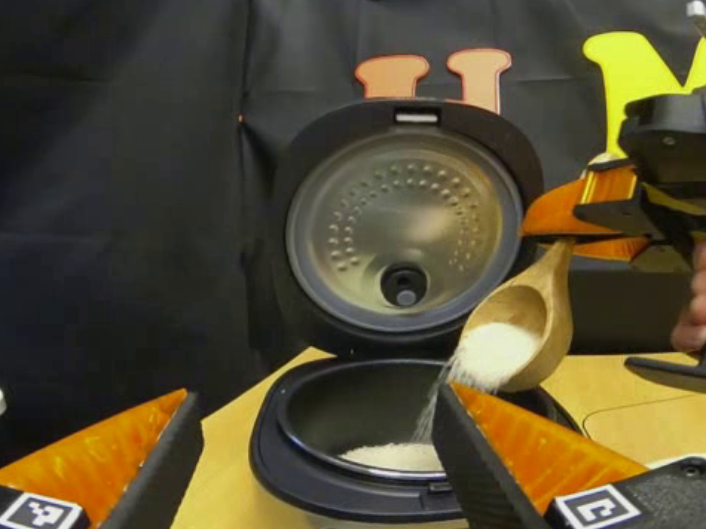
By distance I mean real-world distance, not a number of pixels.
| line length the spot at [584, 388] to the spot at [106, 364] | 855 millimeters |
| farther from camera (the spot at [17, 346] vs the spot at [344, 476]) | the spot at [17, 346] |
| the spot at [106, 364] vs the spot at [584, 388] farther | the spot at [106, 364] |
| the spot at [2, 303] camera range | 700 millimeters |
